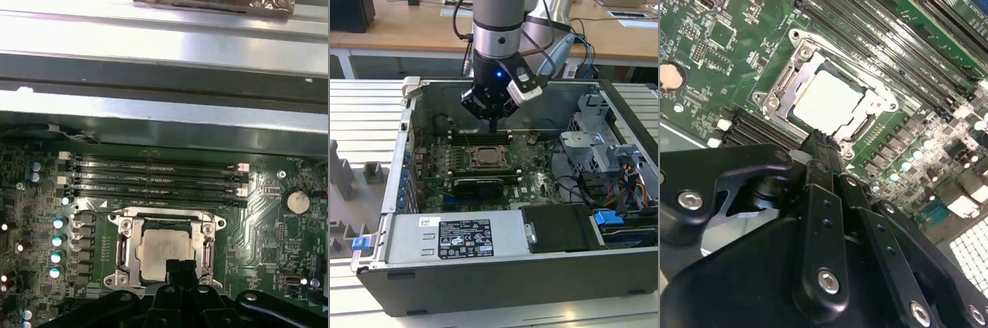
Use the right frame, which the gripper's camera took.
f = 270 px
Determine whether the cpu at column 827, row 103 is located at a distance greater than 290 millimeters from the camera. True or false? false
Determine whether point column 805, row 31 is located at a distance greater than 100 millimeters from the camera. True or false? true
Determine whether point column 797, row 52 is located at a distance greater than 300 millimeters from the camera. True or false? false
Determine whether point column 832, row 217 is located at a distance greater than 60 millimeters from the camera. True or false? true
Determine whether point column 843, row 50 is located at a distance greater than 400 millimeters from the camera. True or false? false
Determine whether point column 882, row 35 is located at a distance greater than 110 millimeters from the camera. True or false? true
